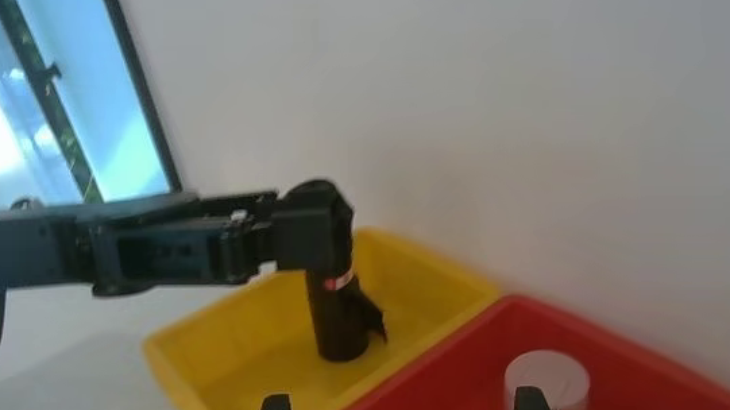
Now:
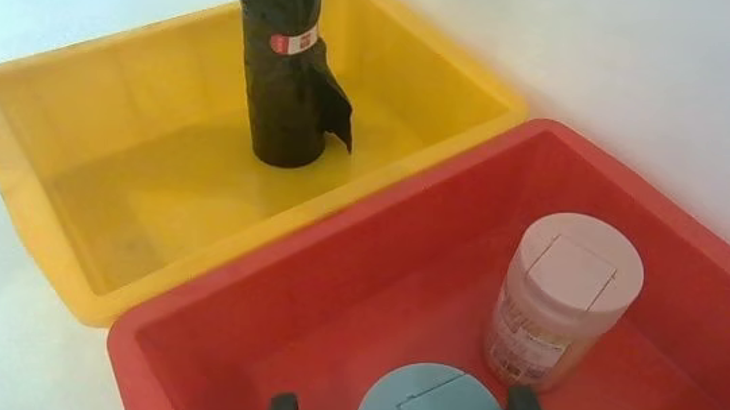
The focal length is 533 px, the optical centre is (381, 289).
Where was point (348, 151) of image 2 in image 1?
[385, 341]
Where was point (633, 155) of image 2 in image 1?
[576, 305]
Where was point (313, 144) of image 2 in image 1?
[361, 342]
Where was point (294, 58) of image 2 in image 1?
[340, 290]
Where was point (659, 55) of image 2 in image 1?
[567, 244]
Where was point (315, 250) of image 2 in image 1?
[376, 406]
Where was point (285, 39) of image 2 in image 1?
[333, 281]
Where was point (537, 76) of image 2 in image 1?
[501, 268]
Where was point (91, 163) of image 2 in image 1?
[208, 384]
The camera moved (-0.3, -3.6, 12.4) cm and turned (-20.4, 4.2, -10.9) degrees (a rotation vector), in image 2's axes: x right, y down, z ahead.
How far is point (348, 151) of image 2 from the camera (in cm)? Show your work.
In image 1: (385, 341)
Lens distortion: small
With the camera's turn undone = (385, 341) rotated by (20.4, -4.2, 10.9) degrees = (354, 145)
Disparity in x = 354 - 348 = 6 px, too small to triangulate
Depth by eye: about 34.9 cm
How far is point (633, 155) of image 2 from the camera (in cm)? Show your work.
In image 1: (576, 305)
Lens distortion: small
With the camera's turn undone = (576, 305) rotated by (20.4, -4.2, 10.9) degrees = (551, 147)
Disparity in x = 551 - 633 = -82 px
Pixels from centre = 551 - 381 = 170 px
Depth = (focal length * move right - pixels from centre * move ahead) / disparity = (533 * (-0.3) - 170 * 12.4) / (-82) = (-159.9 - 2108) / (-82) = -2267.9 / (-82) = 27.7 cm
